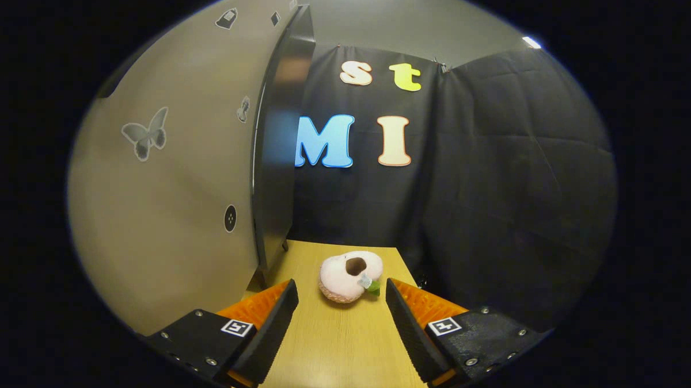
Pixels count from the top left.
How far does the camera sit from the pink plush toy at [349, 282]? -> ~39.9 cm
How far does the camera sit from the spot at pixel [266, 314]? -> ~7.9 cm
How far does the camera sit from the spot at pixel [322, 301]? -> ~39.7 cm
How far does the camera sit from the spot at pixel [315, 62]? -> ~83.3 cm
